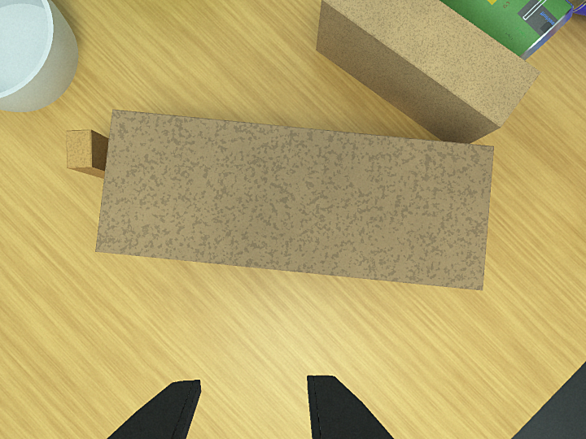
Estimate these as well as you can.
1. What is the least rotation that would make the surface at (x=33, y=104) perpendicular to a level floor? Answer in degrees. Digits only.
10
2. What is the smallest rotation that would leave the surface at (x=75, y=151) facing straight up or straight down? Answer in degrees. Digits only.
0
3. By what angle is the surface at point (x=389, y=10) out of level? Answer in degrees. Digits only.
0
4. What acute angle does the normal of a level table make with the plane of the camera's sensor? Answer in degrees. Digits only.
88
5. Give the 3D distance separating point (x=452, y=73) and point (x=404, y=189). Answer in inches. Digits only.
3.2
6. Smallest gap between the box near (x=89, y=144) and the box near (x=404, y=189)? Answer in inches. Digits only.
0.5
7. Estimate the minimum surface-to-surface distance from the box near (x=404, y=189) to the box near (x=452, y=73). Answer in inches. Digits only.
0.4
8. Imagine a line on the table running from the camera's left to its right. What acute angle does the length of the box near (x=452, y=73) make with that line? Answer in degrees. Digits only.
36
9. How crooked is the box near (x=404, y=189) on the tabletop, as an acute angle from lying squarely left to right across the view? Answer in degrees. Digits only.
6
